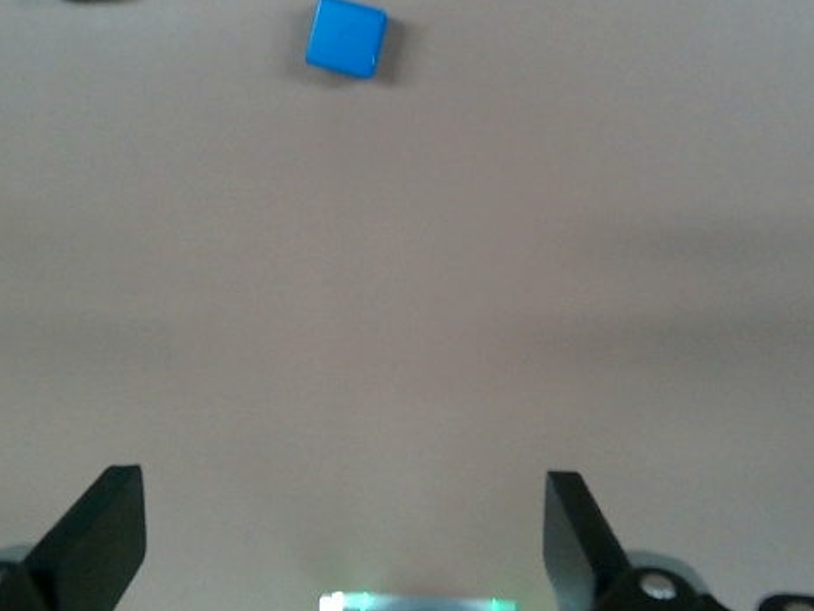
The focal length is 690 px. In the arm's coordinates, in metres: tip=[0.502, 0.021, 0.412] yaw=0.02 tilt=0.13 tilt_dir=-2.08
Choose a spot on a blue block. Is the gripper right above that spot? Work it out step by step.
Blue block: pixel (346, 39)
Spot straight below the gripper: (411, 197)
Error right in the picture ≈ -0.042 m
Error up in the picture ≈ 0.124 m
Picture right, in the arm's axes = (cos(yaw), sin(yaw)) = (cos(0.02), sin(0.02)) = (1.000, 0.020)
Picture up, in the arm's axes = (-sin(yaw), cos(yaw)) = (-0.020, 1.000)
Move = error right · picture right + error up · picture up = -0.042 · (1.000, 0.020) + 0.124 · (-0.020, 1.000) = (-0.044, 0.123) m
Goal = tip + move = (0.502, 0.021) + (-0.044, 0.123) = (0.458, 0.144) m
Distance to move = √((-0.044)² + 0.123²) = 0.131 m
Lined up (within 0.02 m)? 0.131 ≥ 0.02, so no
